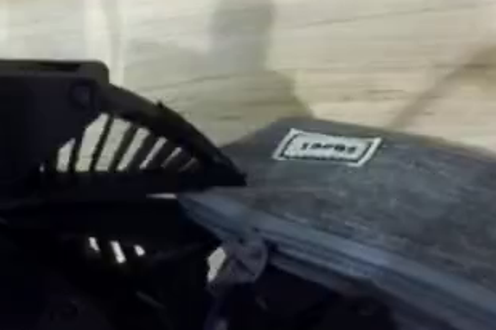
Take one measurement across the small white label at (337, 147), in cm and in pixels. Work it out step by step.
Physical size ≈ 3.7 cm
Opposite edges: (279, 143), (375, 151)
Size in the image = √((375 - 279)² + (151 - 143)²) = 96 px
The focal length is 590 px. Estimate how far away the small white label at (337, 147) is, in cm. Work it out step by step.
Distance = focal length · physical size / size in the image = 590 · 3.7 / 96 = 22.7 cm
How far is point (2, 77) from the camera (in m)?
0.156
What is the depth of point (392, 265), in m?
0.181
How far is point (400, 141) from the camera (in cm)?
22.8
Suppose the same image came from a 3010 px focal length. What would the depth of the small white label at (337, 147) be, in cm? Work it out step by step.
Distance = focal length · physical size / size in the image = 3010 · 3.7 / 96 = 116.0 cm
